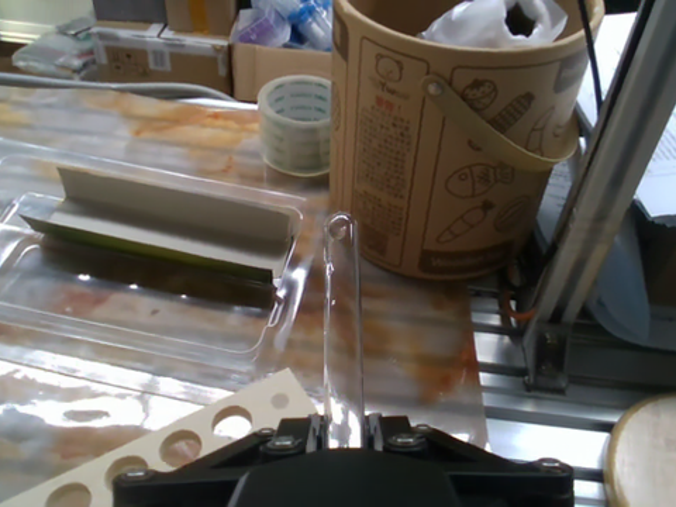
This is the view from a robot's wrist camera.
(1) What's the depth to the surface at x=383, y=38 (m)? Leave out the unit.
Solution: 0.419
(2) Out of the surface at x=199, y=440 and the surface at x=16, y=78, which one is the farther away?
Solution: surface at x=16, y=78
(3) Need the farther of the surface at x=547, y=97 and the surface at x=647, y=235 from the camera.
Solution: surface at x=647, y=235
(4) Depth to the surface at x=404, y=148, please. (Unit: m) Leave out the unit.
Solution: 0.465
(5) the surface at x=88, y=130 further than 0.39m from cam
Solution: Yes
